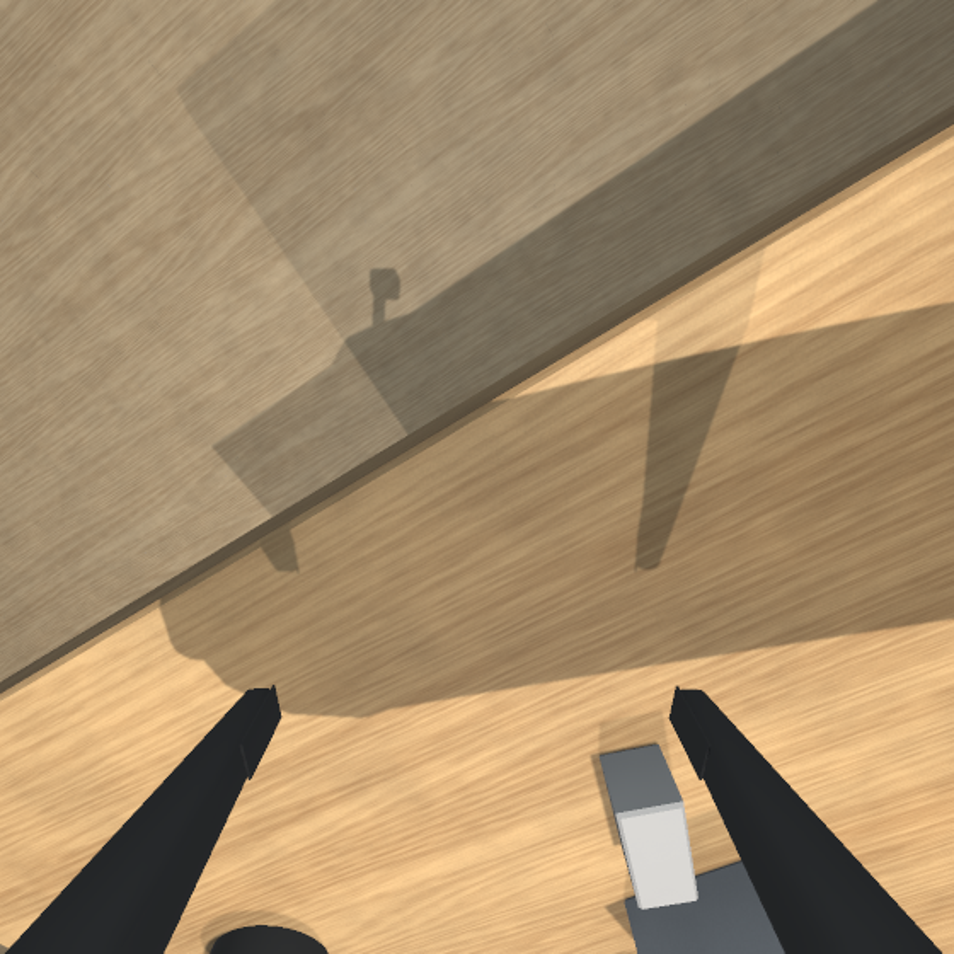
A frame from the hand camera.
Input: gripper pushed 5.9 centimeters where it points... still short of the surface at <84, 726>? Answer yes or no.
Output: No.
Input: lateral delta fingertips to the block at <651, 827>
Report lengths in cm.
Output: Right by 6.2 centimeters.
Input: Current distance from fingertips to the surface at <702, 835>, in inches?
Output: 6.2 inches.
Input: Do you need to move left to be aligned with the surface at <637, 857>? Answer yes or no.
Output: No.
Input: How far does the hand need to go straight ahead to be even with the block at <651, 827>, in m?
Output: 0.010 meters.
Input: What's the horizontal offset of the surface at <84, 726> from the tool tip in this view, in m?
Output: Left by 0.149 meters.
